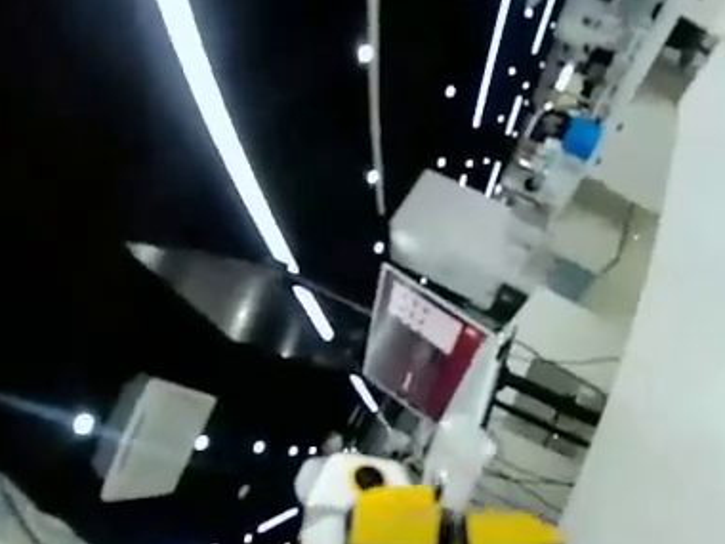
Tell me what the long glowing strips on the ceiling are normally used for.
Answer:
They are normally used to light up the room.
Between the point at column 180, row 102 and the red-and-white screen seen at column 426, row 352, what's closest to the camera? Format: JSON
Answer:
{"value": "red-and-white screen seen at column 426, row 352"}
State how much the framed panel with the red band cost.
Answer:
The photo can't show what that panel cost, so I can't tell.
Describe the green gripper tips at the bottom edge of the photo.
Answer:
The tips are yellow, not green.
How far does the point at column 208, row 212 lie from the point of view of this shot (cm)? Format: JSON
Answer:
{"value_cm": 268}
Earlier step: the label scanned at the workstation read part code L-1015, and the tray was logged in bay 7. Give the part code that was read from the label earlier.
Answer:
The part code read from the label was L-1015.
